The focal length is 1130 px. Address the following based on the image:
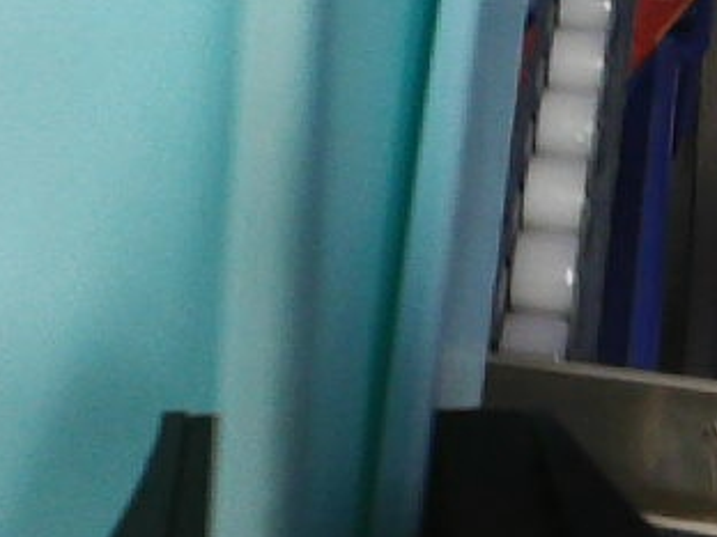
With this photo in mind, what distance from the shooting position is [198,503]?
0.093 metres

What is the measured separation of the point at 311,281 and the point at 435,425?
20mm

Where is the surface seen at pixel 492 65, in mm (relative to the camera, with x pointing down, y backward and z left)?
(-23, -126, -15)

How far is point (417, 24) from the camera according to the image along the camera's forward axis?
0.359ft

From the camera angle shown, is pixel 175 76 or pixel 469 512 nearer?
pixel 469 512

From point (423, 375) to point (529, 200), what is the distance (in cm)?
32.5

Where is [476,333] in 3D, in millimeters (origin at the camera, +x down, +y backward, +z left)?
(8, -144, -15)

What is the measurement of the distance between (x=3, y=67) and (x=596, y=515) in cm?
13.4

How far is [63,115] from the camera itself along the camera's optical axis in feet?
0.604

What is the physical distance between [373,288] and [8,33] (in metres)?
0.111

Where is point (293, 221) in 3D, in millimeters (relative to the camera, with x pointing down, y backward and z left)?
(-4, -88, 5)

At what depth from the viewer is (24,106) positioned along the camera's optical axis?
0.185 m

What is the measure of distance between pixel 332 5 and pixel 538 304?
312 millimetres

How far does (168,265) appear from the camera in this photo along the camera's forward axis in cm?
18.1

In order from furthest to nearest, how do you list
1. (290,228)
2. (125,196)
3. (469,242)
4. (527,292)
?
(527,292), (125,196), (469,242), (290,228)

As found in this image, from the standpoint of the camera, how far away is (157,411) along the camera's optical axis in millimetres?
177

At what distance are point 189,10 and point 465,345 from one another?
0.286ft

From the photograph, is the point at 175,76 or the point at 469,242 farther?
the point at 175,76

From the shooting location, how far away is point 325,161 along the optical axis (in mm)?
91

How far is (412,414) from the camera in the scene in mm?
99

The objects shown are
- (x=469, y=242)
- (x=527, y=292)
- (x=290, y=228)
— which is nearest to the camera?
(x=290, y=228)

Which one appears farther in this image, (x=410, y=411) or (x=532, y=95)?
(x=532, y=95)

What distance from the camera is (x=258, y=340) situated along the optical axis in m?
0.089
